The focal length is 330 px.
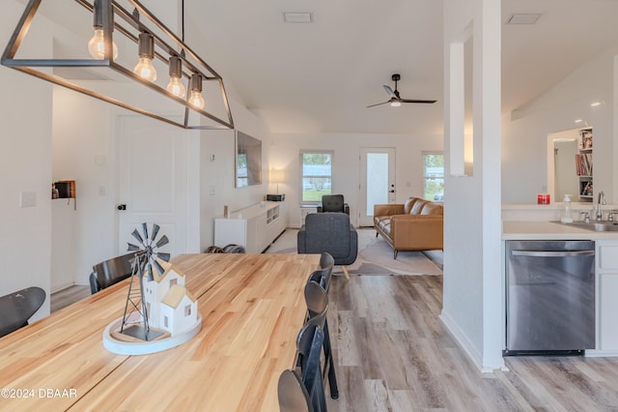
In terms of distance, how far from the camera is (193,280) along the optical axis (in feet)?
6.15

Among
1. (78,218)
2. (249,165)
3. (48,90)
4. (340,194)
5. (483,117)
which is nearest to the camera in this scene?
(483,117)

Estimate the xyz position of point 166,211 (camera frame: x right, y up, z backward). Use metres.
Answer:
(-1.72, -0.06, -4.03)

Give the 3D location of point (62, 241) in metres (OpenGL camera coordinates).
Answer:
(-2.82, -0.40, -3.81)

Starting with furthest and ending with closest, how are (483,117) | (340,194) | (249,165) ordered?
1. (340,194)
2. (249,165)
3. (483,117)

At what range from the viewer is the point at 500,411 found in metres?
1.82

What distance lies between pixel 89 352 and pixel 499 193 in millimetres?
2368

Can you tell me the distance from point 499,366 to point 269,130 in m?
7.08

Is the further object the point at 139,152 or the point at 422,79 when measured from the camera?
the point at 422,79

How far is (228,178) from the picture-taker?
504 centimetres

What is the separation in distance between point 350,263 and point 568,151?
524cm

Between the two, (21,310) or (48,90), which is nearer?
(21,310)

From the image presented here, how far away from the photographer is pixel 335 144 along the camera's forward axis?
8766 mm

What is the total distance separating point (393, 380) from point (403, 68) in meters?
4.64

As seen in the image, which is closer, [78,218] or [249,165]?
[78,218]

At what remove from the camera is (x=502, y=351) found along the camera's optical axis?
2365 millimetres

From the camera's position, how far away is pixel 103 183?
13.0 feet

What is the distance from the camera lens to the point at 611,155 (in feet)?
15.2

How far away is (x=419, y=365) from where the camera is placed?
7.52 feet

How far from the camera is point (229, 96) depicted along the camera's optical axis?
5.33 metres

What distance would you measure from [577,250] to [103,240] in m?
4.60

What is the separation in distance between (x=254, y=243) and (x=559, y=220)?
3580 mm

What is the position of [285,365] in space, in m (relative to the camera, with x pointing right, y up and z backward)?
(-0.07, -0.46, -0.97)
